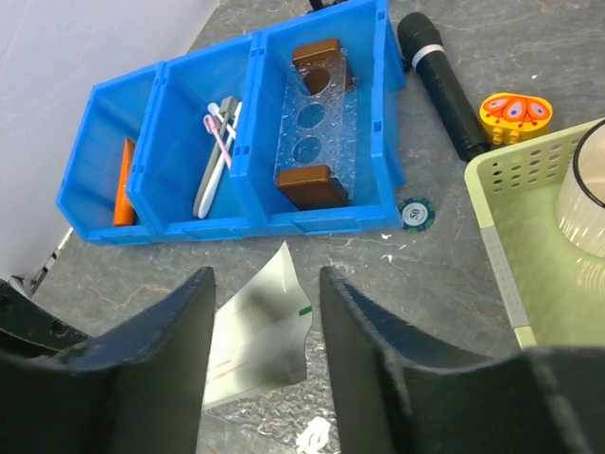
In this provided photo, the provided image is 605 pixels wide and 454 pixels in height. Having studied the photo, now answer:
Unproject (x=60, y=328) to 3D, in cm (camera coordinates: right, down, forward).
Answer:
(-12.6, 5.3, 20.2)

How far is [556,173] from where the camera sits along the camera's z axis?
0.385m

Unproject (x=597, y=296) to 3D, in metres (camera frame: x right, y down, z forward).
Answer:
(0.246, 0.058, 0.359)

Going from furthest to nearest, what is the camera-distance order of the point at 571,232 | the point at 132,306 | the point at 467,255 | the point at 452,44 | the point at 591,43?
the point at 132,306 > the point at 452,44 > the point at 591,43 > the point at 467,255 > the point at 571,232

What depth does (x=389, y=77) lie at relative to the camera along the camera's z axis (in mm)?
469

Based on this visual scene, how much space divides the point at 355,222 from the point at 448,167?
122mm

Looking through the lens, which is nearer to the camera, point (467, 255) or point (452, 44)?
point (467, 255)

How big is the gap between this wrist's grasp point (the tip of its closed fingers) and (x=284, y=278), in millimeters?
24

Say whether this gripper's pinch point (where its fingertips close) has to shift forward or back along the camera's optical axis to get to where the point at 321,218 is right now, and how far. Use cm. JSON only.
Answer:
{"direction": "forward", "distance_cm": 28.3}

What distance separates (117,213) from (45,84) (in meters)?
0.255

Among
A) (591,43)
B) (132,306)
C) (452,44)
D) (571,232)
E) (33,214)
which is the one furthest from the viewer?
(33,214)

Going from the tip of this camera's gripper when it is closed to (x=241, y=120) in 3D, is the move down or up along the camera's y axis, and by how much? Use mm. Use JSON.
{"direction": "up", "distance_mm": 135}

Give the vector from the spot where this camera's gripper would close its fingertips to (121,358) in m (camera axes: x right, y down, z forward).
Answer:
(-0.017, 0.005, -0.083)

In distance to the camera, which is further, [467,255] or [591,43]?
[591,43]

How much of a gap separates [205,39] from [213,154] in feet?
0.922

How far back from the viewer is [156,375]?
7.3 centimetres

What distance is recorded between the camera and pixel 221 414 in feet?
1.484

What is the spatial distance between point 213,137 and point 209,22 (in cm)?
26.9

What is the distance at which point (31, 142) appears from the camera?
0.650m

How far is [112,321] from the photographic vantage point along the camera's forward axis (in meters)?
0.568

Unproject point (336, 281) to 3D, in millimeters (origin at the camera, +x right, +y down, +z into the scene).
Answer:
(10, 16, 125)

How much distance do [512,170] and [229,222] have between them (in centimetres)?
29.4

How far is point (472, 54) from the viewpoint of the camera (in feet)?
1.628

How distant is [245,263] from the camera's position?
0.514 meters

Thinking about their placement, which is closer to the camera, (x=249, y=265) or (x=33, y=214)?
(x=249, y=265)

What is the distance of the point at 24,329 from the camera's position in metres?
0.182

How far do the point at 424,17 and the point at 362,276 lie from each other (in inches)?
12.49
